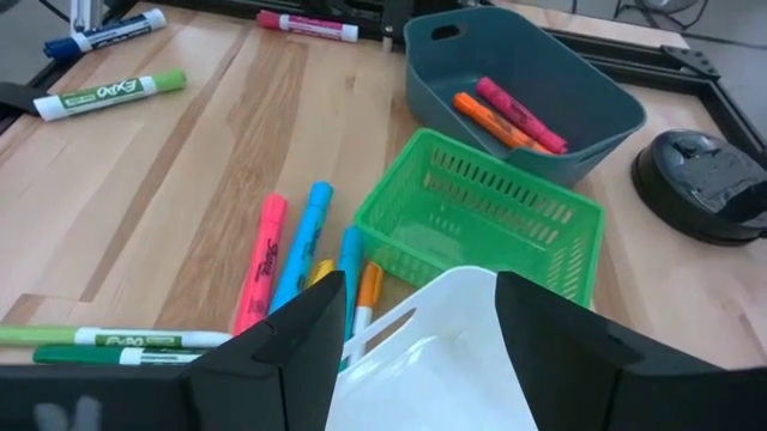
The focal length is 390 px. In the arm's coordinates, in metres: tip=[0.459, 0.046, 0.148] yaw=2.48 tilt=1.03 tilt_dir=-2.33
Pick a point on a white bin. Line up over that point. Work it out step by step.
White bin: at (438, 360)
Spot straight below the gripper: (361, 406)
Error right in the picture ≈ 0.048 m
Error up in the picture ≈ 0.028 m
Picture right, in the arm's axes = (cos(yaw), sin(yaw)) = (cos(2.48), sin(2.48)) = (-0.789, 0.614)
Picture up, in the arm's axes = (-sin(yaw), cos(yaw)) = (-0.614, -0.789)
Move = error right × picture right + error up × picture up = 0.048 × (-0.789, 0.614) + 0.028 × (-0.614, -0.789) = (-0.055, 0.007) m
New position = tip + move = (0.459, 0.046) + (-0.055, 0.007) = (0.404, 0.053) m
Length of the move = √((-0.055)² + 0.007²) = 0.055 m
Lined up before the move (within 0.02 m)? 0.055 ≥ 0.02, so no
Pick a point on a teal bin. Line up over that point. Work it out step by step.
Teal bin: at (599, 101)
Spot straight below the gripper: (361, 406)
Error right in the picture ≈ 0.199 m
Error up in the picture ≈ 0.244 m
Picture right, in the arm's axes = (cos(yaw), sin(yaw)) = (cos(2.48), sin(2.48)) = (-0.789, 0.614)
Picture up, in the arm's axes = (-sin(yaw), cos(yaw)) = (-0.614, -0.789)
Move = error right × picture right + error up × picture up = 0.199 × (-0.789, 0.614) + 0.244 × (-0.614, -0.789) = (-0.307, -0.070) m
New position = tip + move = (0.459, 0.046) + (-0.307, -0.070) = (0.152, -0.024) m
Length of the move = √((-0.307)² + (-0.070)²) = 0.315 m
Lined up before the move (within 0.02 m)? 0.315 ≥ 0.02, so no
